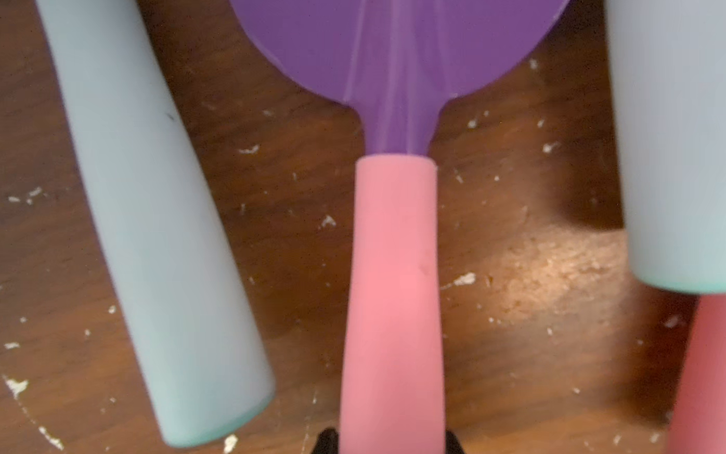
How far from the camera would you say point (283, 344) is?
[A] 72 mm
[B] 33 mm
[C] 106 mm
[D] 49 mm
[C] 106 mm
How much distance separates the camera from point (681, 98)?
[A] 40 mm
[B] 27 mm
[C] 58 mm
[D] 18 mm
[C] 58 mm
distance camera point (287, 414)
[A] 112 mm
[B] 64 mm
[A] 112 mm
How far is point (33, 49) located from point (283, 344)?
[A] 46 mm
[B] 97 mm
[B] 97 mm
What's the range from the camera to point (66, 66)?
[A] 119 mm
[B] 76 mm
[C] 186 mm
[B] 76 mm
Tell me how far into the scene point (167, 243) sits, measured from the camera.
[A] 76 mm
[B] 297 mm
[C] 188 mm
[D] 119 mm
[A] 76 mm
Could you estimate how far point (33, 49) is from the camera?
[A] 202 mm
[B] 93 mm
[B] 93 mm
